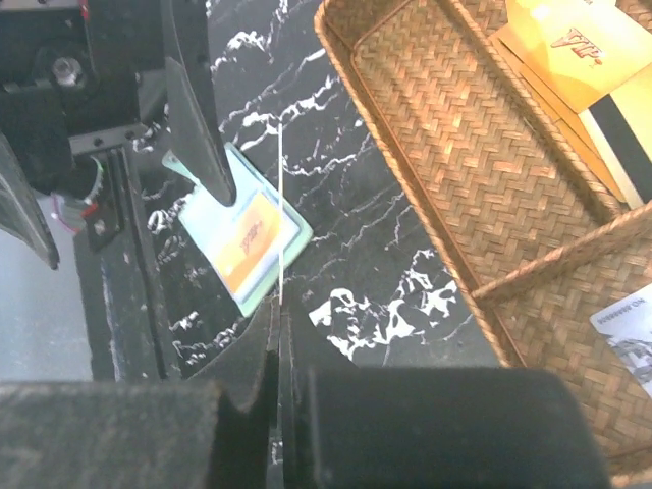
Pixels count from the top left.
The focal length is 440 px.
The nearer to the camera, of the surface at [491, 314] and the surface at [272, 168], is the surface at [491, 314].
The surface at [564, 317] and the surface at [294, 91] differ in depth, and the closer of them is the surface at [564, 317].
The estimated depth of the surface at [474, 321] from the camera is 12.1 inches.
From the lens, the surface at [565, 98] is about 11.5 inches away.
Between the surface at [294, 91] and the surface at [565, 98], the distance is 9.2 inches.
